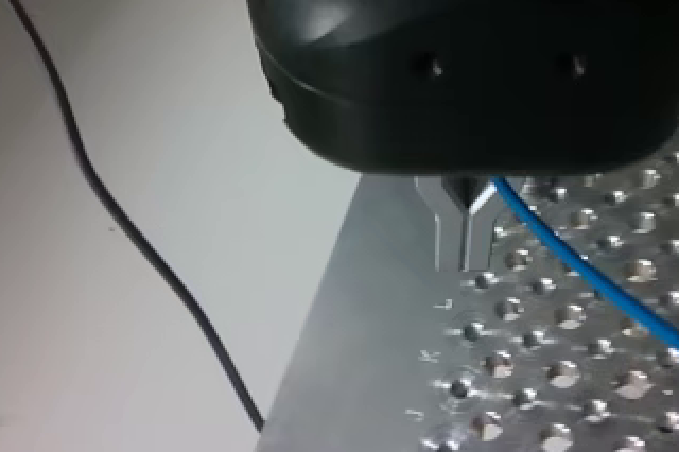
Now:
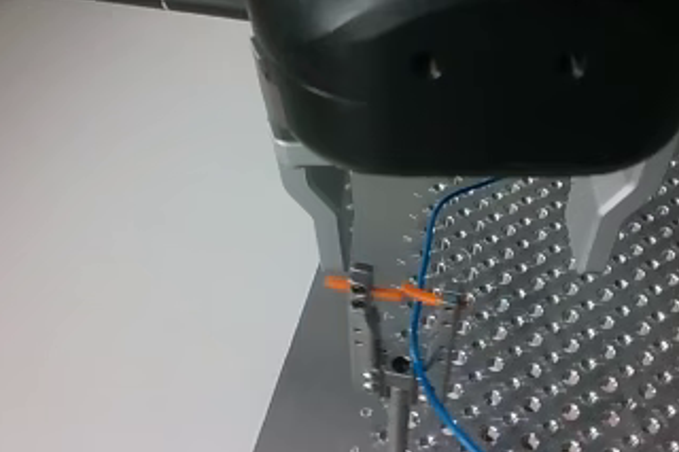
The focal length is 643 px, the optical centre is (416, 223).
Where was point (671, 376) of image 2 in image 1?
out of view
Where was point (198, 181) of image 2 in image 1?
out of view
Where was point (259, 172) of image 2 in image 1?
out of view
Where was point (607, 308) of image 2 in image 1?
out of view
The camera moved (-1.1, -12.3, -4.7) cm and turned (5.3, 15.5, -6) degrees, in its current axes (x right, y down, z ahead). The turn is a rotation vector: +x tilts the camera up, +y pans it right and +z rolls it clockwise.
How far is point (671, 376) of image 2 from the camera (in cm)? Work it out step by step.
Match in image 1: out of view, so can't triangulate
Estimated depth ~ 34.9 cm
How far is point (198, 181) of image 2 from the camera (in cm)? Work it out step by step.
Match in image 1: out of view, so can't triangulate
Estimated depth ~ 44.2 cm
